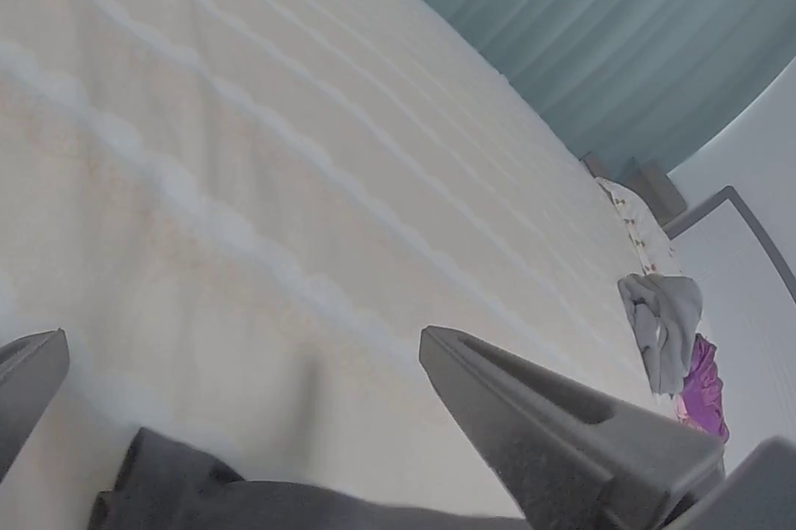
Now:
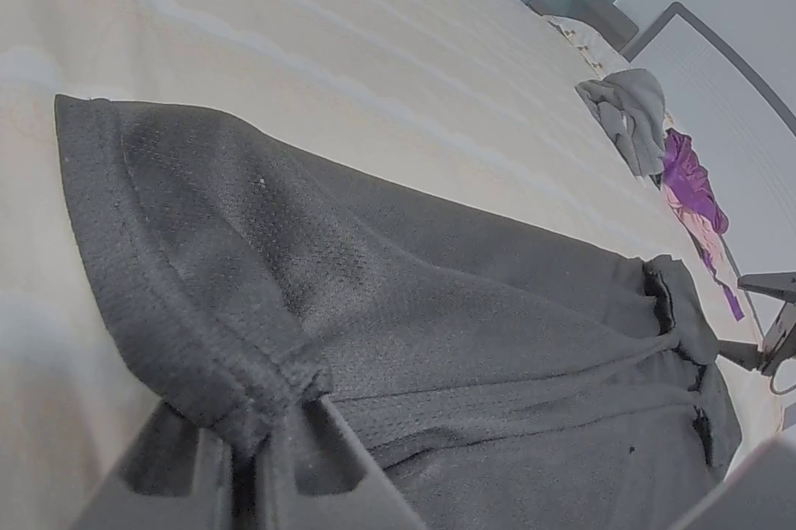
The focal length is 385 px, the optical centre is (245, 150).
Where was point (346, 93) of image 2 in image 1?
[402, 366]
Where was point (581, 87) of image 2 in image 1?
[623, 283]
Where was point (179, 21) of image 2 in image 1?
[244, 265]
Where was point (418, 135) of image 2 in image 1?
hidden
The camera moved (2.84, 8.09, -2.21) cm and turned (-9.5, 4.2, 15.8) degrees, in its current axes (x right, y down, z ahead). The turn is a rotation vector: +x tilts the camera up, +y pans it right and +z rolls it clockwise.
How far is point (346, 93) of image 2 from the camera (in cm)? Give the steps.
Same point in image 1: (402, 366)
Lens distortion: too large to triangulate
Depth by eye ≈ 19.6 cm
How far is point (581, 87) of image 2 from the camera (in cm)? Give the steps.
Same point in image 1: (623, 283)
Lens distortion: too large to triangulate
Depth by eye ≈ 54.8 cm
